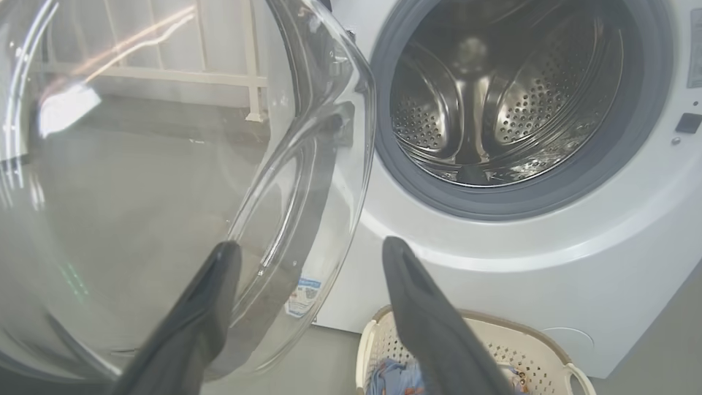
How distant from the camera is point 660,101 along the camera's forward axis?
0.398 m

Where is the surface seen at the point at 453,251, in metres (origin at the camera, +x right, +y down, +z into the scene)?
(0.150, 0.079, 0.553)

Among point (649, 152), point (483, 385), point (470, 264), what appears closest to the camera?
point (483, 385)

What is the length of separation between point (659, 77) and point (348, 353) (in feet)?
1.922

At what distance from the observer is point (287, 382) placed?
0.606m

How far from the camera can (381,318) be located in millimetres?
576

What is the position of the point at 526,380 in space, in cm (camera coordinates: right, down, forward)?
(26.6, 27.8, 57.9)

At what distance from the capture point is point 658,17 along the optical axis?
353 millimetres

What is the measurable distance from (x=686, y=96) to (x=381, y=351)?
511mm

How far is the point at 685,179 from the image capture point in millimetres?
434

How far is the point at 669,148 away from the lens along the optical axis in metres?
0.425

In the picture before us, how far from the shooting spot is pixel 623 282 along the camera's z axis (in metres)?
0.519

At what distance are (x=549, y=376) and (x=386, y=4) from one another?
1.803ft

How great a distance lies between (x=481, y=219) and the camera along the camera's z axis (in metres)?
0.521

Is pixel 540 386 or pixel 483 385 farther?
pixel 540 386

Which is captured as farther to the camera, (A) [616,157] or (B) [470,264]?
(B) [470,264]

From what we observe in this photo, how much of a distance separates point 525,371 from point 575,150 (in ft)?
1.132

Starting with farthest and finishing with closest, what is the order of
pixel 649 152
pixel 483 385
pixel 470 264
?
pixel 470 264, pixel 649 152, pixel 483 385

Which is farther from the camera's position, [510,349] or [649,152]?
[510,349]

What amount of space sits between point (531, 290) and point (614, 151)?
22.6 centimetres

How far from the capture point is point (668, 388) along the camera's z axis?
2.089ft

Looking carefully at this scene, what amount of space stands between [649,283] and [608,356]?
16.5 centimetres

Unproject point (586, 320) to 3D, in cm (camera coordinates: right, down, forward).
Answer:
(34.9, 18.4, 56.9)
